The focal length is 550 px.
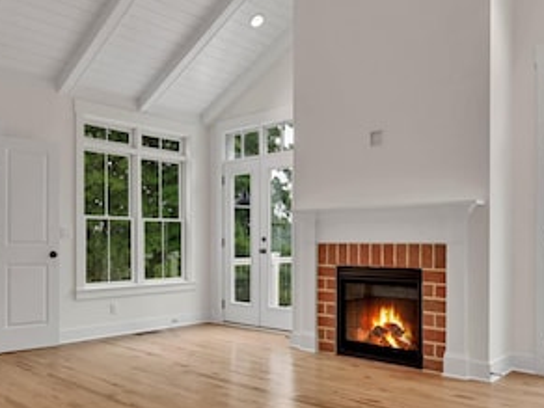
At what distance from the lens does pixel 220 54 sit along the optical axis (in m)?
6.41

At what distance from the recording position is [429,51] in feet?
15.7

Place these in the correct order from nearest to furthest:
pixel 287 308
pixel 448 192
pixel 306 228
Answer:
1. pixel 448 192
2. pixel 306 228
3. pixel 287 308

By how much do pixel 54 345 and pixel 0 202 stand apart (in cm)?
157

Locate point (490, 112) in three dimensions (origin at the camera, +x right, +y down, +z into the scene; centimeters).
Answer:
(168, -69, 445)

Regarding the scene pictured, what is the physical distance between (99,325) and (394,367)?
129 inches

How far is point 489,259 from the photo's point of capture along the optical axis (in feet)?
14.4

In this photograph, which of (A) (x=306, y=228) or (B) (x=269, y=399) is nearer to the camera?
(B) (x=269, y=399)

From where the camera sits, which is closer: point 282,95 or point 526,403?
point 526,403

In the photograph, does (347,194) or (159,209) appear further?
(159,209)

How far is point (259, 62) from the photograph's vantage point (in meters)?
6.82

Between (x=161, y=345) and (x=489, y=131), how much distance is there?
3.67 m

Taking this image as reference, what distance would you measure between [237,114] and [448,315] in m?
3.76

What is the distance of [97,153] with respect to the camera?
6276 millimetres

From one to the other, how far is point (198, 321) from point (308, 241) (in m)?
2.40

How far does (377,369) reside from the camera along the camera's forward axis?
4620 millimetres

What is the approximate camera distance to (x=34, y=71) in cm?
569

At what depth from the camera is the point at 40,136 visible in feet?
18.9

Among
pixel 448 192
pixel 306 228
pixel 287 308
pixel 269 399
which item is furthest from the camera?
pixel 287 308

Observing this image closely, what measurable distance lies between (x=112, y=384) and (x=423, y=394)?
230cm

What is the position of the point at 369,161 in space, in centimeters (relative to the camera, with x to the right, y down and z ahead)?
(86, -37, 507)

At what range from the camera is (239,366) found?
469cm

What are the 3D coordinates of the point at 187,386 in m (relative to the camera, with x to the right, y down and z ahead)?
(-0.64, 1.37, 4.01)
